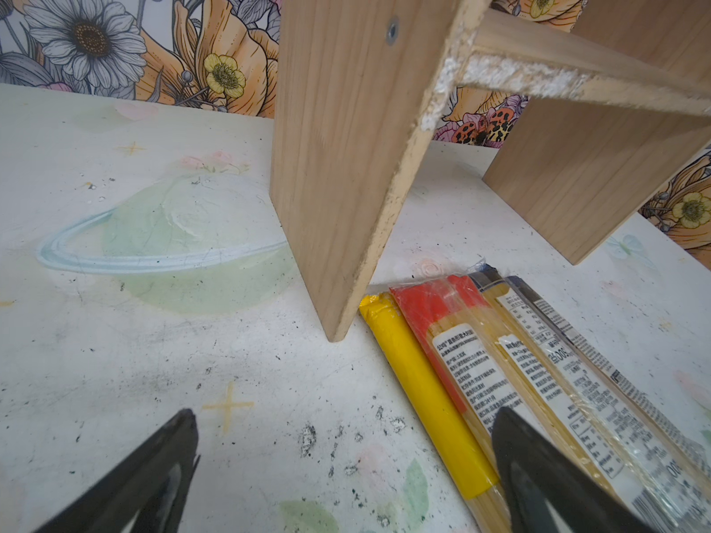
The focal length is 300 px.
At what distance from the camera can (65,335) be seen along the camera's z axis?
0.209 m

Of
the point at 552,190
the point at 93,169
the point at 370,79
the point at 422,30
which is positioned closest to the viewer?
the point at 422,30

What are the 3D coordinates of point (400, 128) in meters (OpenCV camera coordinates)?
(0.020, -0.060, 0.138)

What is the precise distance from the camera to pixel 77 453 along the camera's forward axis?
0.173 m

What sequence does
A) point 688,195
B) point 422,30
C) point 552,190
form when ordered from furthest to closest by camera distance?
point 688,195 → point 552,190 → point 422,30

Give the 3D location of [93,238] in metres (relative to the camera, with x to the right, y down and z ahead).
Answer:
(-0.238, -0.024, 0.263)

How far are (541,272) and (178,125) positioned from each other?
21.06 inches

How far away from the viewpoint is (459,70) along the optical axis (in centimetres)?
11.9

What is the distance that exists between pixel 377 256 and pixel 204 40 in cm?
44.3

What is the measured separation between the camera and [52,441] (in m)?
0.173

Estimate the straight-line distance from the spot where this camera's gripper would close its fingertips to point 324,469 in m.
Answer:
0.134

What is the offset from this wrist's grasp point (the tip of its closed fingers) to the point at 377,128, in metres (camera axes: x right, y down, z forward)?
(0.015, -0.115, 0.057)

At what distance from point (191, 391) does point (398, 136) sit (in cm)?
20.6

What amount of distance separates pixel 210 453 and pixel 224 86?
48.5 cm

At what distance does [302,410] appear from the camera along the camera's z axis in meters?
0.222

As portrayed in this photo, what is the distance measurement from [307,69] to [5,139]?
0.361m

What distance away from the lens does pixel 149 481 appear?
0.072m

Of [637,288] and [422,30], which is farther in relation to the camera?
[637,288]

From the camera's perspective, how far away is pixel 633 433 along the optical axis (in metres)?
0.229

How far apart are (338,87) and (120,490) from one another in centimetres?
19.0

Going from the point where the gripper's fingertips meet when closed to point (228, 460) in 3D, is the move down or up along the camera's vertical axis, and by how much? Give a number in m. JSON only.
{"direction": "down", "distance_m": 0.067}

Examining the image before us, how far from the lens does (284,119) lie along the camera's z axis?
0.273 metres

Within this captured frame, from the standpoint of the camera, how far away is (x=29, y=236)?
0.248 meters

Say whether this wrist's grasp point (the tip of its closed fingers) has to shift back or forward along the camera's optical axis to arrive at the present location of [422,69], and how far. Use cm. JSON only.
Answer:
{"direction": "forward", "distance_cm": 2.4}

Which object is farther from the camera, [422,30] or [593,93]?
[593,93]

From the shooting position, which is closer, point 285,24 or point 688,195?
point 285,24

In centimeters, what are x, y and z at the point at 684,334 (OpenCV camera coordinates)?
(42.5, 8.2, 40.4)
